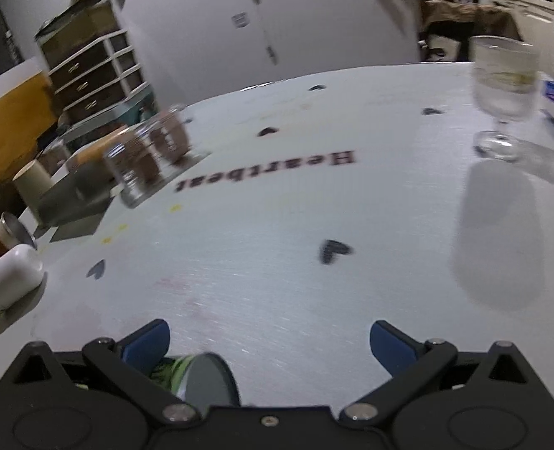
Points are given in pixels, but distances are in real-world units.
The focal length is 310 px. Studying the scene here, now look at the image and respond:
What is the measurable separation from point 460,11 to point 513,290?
1182 millimetres

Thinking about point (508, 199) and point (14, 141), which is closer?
point (508, 199)

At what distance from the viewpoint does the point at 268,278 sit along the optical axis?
0.234 meters

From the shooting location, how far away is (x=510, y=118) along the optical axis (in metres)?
0.235

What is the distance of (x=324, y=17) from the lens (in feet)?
3.156

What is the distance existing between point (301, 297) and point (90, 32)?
1.245 m

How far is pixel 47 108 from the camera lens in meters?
1.151

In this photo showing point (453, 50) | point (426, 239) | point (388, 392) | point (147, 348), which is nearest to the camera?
point (388, 392)

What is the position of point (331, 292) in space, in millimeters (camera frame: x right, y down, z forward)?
(38, 46, 210)

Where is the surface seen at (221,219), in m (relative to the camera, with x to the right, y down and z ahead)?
(-0.055, -0.006, 0.304)

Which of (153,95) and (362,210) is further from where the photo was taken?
(153,95)

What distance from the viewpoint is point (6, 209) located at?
2.579 ft

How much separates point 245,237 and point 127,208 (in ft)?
0.664

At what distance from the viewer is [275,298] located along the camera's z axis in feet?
0.718

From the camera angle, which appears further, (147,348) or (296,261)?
(296,261)

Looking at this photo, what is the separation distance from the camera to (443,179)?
262mm

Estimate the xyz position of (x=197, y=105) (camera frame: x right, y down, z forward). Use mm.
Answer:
(-172, -266, 635)

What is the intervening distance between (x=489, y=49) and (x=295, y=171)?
0.246 m

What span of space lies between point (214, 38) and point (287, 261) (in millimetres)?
1144

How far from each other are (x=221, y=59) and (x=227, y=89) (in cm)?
13.2

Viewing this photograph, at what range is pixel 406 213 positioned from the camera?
24.5 centimetres

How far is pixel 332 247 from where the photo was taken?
24.0 cm

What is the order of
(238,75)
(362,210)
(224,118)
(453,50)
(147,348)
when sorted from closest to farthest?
(147,348)
(362,210)
(224,118)
(453,50)
(238,75)
